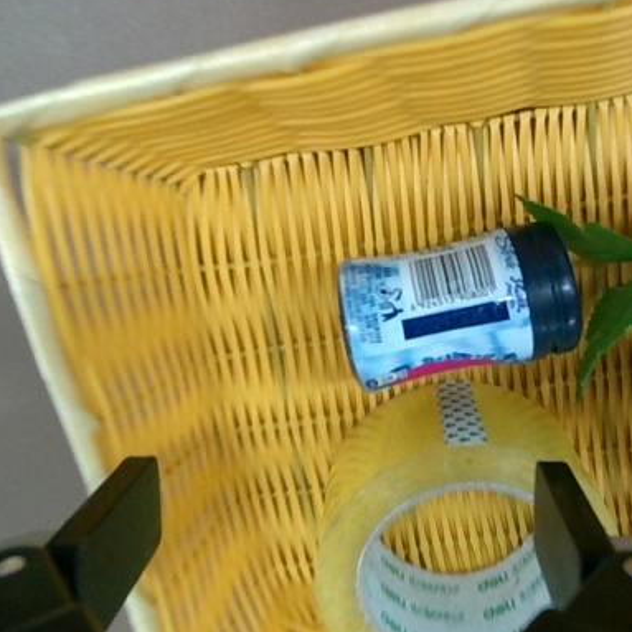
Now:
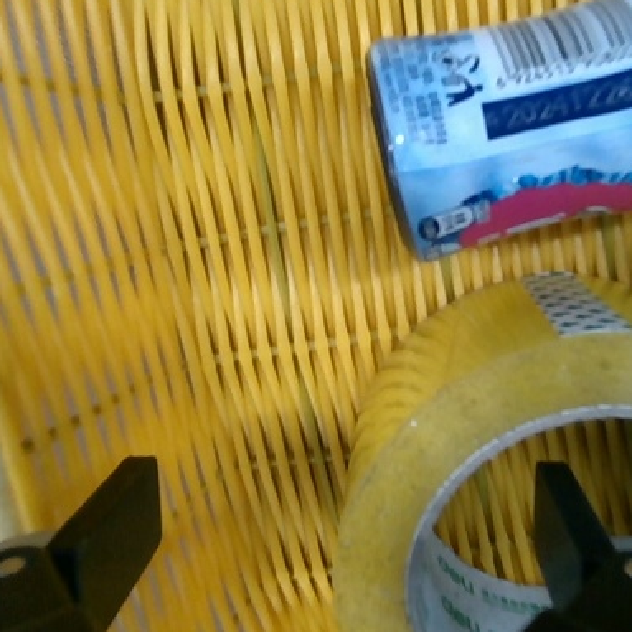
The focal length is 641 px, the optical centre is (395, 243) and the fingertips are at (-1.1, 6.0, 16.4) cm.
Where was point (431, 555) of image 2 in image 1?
[376, 556]
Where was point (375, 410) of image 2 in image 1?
[341, 471]
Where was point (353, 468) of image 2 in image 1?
[328, 505]
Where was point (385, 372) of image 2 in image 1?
[348, 442]
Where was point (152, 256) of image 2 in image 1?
[197, 366]
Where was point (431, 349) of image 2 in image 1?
[375, 437]
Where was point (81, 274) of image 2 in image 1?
[158, 387]
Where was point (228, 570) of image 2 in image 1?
[243, 562]
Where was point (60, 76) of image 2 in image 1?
[146, 268]
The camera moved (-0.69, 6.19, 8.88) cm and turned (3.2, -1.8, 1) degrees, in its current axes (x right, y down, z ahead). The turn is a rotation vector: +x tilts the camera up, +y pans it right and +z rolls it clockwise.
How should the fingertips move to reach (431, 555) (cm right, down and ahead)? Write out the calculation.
Same point in image 1: (376, 556)
Lens distortion: small
Corrected for the turn = (376, 556) rotated by (-3.2, 1.8, -1) degrees = (402, 602)
Shift in y = 602 - 555 = 47 px
Pixels from centre = 602 - 243 = 359 px
Depth = (focal length * move down - pixels from centre * move ahead) / shift = (641 * 6.19 - 359 * 8.88) / 47 = (3967.79 - 3187.92) / 47 = 779.87 / 47 = 16.6 cm
Right of the camera = (x - centre x) * depth / focal length = (431 - 395) * 16.6 / 641 = 0.9 cm
Down from the camera = (y - centre y) * depth / focal length = (555 - 243) * 16.6 / 641 = 8.1 cm
From the fingertips = (right, down, depth) - fingertips = (0.9, 8.1, 16.6) - (-1.1, 6.0, 16.4) = (2.0, 2.1, 0.2) cm
Would the fingertips close on that exact spot? no
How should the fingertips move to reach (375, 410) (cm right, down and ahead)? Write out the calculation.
Same point in image 1: (341, 471)
Lens distortion: small
Corrected for the turn = (341, 471) rotated by (-3.2, 1.8, -1) degrees = (365, 512)
Shift in y = 512 - 410 = 102 px
Pixels from centre = 512 - 243 = 269 px
Depth = (focal length * move down - pixels from centre * move ahead) / shift = (641 * 6.19 - 269 * 8.88) / 102 = (3967.79 - 2388.72) / 102 = 1579.07 / 102 = 15.5 cm
Right of the camera = (x - centre x) * depth / focal length = (375 - 395) * 15.5 / 641 = -0.5 cm
Down from the camera = (y - centre y) * depth / focal length = (410 - 243) * 15.5 / 641 = 4.0 cm
From the fingertips = (right, down, depth) - fingertips = (-0.5, 4.0, 15.5) - (-1.1, 6.0, 16.4) = (0.6, -2.0, -0.9) cm
Would the fingertips close on that exact spot? no
